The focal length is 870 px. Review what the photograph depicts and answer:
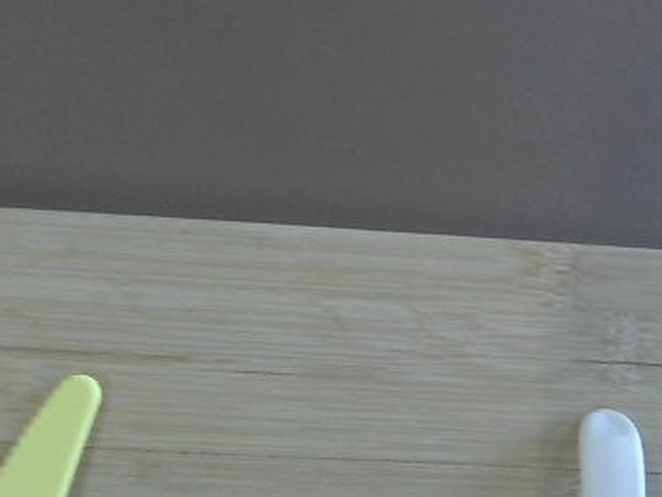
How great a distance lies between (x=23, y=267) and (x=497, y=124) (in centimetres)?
14.1

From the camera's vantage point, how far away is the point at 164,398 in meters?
0.243

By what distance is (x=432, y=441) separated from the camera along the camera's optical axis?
0.242 metres

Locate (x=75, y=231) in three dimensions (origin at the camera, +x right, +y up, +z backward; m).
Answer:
(-0.069, 0.005, -0.247)

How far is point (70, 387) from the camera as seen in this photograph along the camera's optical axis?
242mm

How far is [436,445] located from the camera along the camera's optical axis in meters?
0.242

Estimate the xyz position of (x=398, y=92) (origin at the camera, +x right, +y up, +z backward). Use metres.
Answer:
(0.020, 0.047, -0.263)

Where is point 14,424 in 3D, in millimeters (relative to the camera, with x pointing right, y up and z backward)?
(-83, -46, -243)

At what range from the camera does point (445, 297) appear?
0.245 metres

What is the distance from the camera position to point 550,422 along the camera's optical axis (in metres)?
0.242

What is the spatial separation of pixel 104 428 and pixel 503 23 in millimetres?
165

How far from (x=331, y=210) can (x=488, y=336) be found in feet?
0.195

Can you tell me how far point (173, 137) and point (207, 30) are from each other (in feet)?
0.111

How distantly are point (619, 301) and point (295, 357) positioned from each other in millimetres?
94

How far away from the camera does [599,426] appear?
0.236 m

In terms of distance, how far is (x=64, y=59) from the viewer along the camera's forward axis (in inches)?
10.39

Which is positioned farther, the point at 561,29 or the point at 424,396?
the point at 561,29

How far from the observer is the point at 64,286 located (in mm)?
246

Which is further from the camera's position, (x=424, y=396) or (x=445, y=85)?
(x=445, y=85)

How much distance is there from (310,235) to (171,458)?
0.070 m
